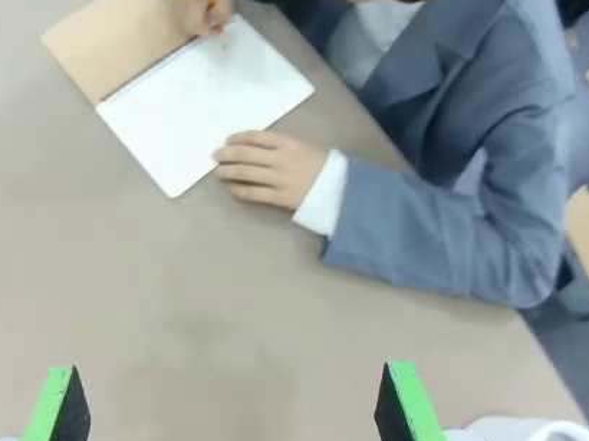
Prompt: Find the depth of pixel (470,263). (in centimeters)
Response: around 51.9 centimeters

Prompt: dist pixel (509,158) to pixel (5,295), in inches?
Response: around 21.3 inches

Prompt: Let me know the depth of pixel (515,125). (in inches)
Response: around 19.4 inches

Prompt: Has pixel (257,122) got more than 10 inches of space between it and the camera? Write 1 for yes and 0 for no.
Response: 1

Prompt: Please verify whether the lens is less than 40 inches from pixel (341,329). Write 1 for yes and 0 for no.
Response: 1

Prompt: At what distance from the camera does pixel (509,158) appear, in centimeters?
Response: around 51.0 centimeters

